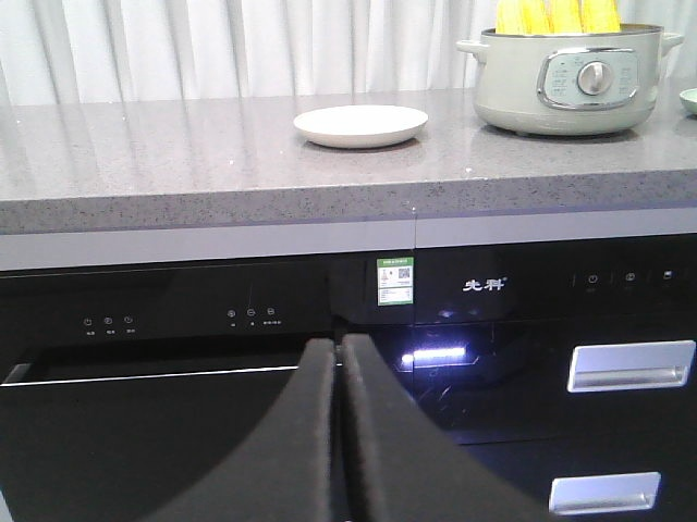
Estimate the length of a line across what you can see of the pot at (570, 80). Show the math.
Real span ≈ 12.4 cm
Opposite edges: (569, 34), (573, 134)
Span in the image = √((573 - 569)² + (134 - 34)²) = 100 px
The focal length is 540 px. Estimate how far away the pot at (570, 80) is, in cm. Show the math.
Depth = focal length · real span / span in the image = 540 · 12.4 / 100 = 67.0 cm
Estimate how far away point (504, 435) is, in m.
0.777
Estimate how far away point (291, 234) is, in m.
0.635
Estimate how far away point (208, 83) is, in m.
1.176
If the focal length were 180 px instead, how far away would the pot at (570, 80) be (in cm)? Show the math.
Depth = focal length · real span / span in the image = 180 · 12.4 / 100 = 22.3 cm
